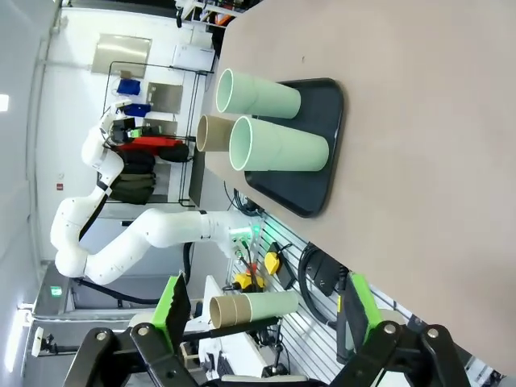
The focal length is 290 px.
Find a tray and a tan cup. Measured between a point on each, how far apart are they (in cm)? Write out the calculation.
Tray: at (301, 193), depth: about 57.4 cm
Tan cup: at (214, 129), depth: about 61.9 cm
Offset in the image plane: about 23.3 cm
Depth offset = 61.9 - 57.4 = 4.5 cm
Total distance = sqrt(offset in the image plane^2 + depth offset^2) = sqrt(23.3^2 + 4.5^2) = 23.7 cm
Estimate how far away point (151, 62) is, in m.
3.650
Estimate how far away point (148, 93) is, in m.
3.760
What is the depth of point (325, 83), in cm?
49.7
